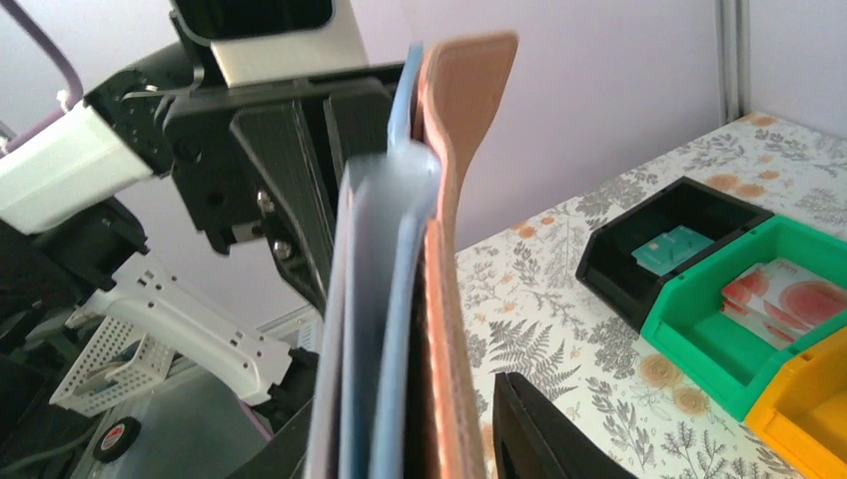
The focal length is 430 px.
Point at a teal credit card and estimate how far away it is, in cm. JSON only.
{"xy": [662, 253], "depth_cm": 54.0}
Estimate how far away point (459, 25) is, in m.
0.600
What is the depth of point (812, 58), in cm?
57.0
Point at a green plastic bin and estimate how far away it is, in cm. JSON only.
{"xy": [739, 363], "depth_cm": 42.2}
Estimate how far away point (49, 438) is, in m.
1.544
